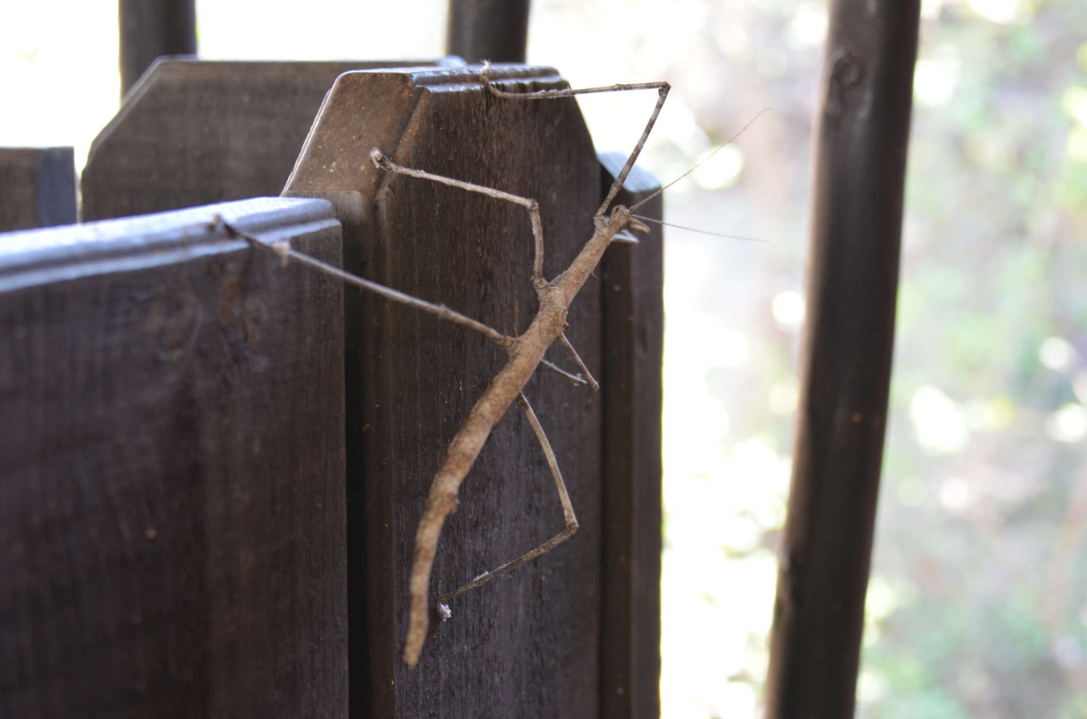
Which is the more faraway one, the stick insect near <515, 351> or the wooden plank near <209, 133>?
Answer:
the wooden plank
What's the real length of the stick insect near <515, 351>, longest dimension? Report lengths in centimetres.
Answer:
13.0 centimetres
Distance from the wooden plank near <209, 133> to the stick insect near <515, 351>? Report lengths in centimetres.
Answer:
11.8 centimetres
